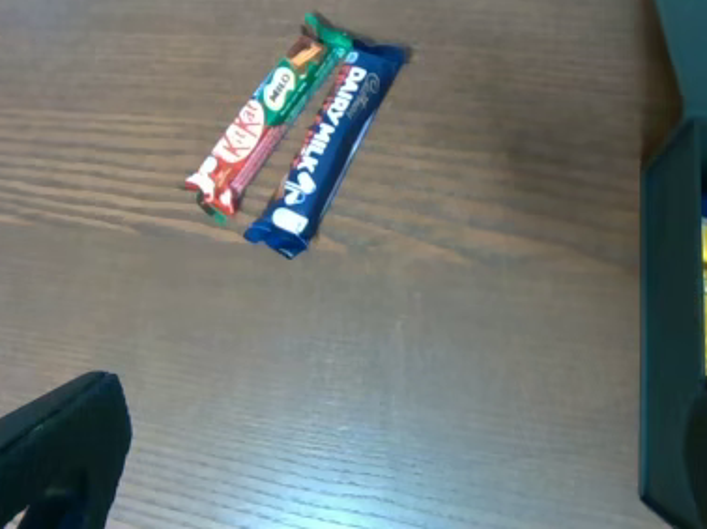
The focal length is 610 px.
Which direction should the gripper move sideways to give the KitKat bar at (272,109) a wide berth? right
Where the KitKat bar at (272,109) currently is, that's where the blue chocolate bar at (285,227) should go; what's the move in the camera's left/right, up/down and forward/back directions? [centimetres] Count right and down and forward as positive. (-1.2, -7.1, 2.2)
